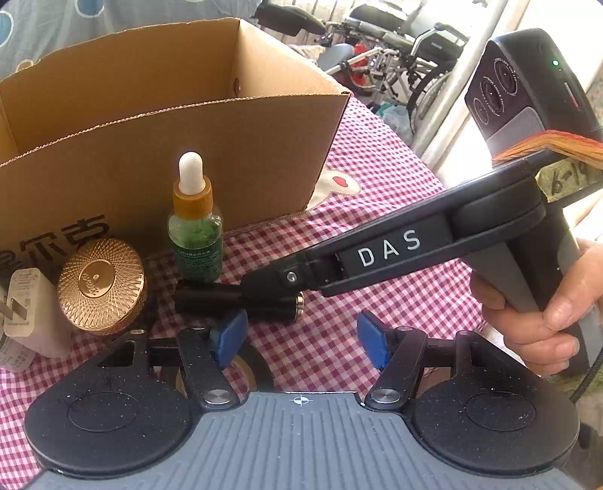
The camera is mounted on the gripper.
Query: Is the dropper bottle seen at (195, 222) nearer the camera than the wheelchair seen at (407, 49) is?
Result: Yes
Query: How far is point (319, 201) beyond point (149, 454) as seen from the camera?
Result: My estimate is 20.8cm.
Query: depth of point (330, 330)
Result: Around 17.9cm.
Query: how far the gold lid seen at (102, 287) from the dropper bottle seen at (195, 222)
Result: 6.1cm or so.
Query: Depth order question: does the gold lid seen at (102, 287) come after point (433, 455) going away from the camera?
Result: Yes
